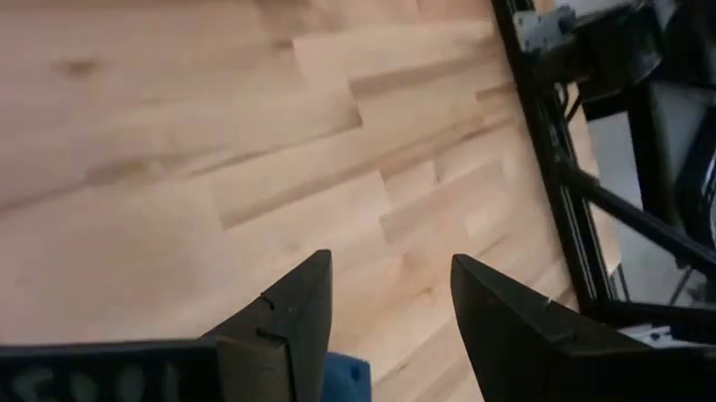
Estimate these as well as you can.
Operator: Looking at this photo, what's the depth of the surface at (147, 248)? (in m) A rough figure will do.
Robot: Approximately 0.25 m
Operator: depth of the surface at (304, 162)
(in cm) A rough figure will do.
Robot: Approximately 33 cm
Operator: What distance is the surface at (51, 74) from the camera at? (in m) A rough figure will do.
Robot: Approximately 0.23 m
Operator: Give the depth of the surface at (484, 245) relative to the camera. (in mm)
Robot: Approximately 465 mm
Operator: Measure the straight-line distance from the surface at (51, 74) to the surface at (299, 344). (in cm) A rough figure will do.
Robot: Approximately 27 cm
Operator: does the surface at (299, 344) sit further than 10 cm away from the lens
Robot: No
